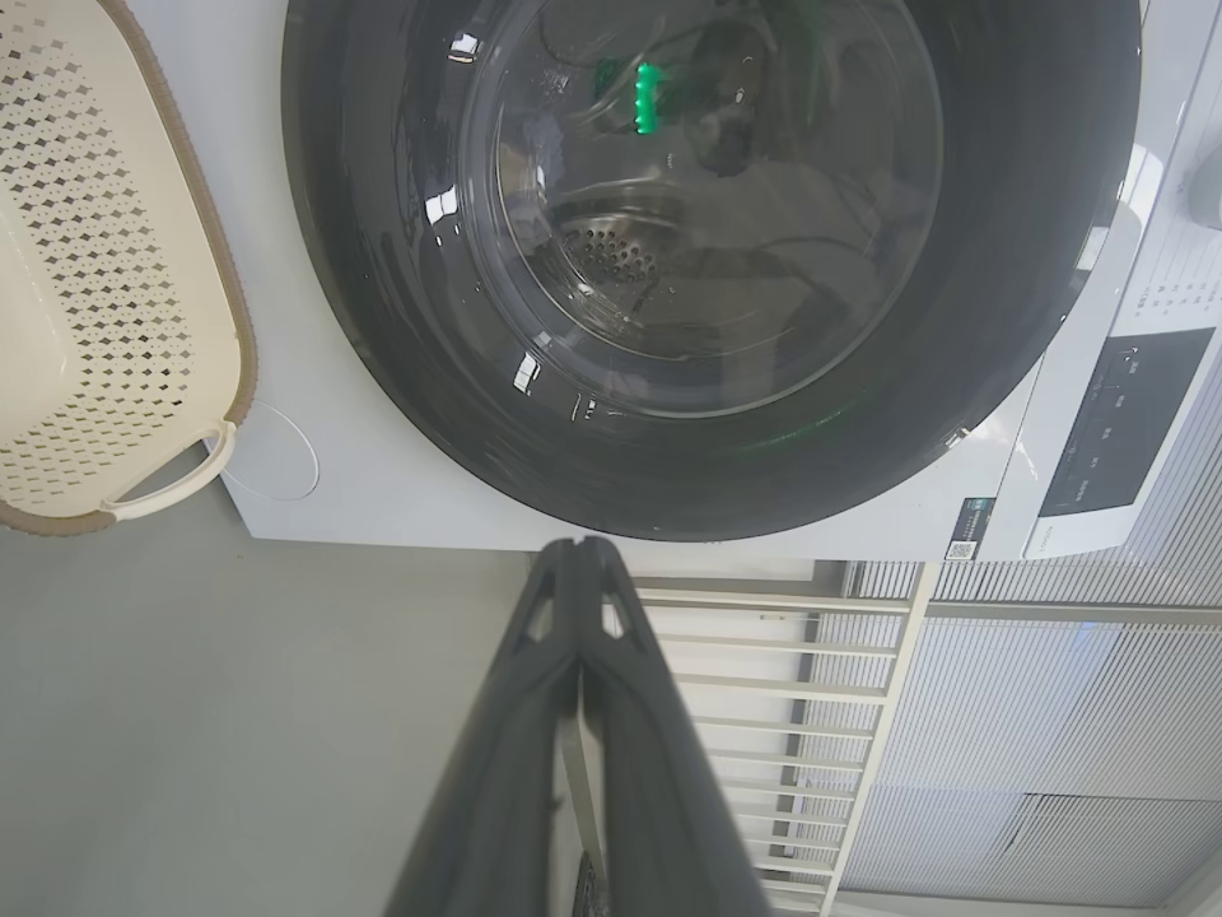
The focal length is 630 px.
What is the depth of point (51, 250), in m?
0.42
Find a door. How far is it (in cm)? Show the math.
Position in the image: (392, 320)
Edges: (317, 271), (1076, 271)
Size in pixels = 1076 - 317 = 759 px
Actual size: about 44.6 cm
Distance = focal length * actual size / size in pixels = 630 * 44.6 / 759 = 37.0 cm
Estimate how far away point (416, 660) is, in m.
1.00
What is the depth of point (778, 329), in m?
0.43
